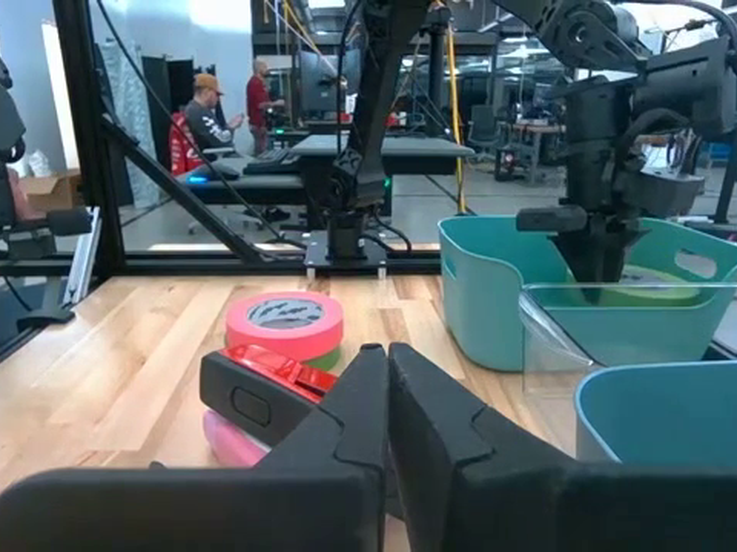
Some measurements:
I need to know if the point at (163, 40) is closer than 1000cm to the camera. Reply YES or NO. YES.
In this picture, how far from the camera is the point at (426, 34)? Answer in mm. 1524mm.
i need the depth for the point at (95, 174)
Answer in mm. 703mm.
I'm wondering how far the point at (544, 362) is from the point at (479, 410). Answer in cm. 37.9cm.
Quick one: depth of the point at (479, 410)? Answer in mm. 74mm.
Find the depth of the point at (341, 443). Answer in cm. 6.3cm.
